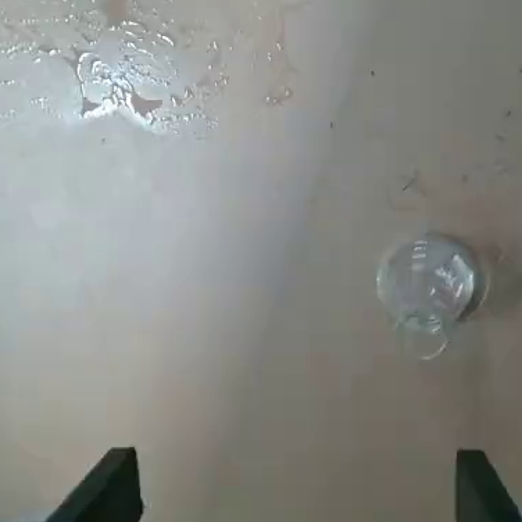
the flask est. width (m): 0.10
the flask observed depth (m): 0.49
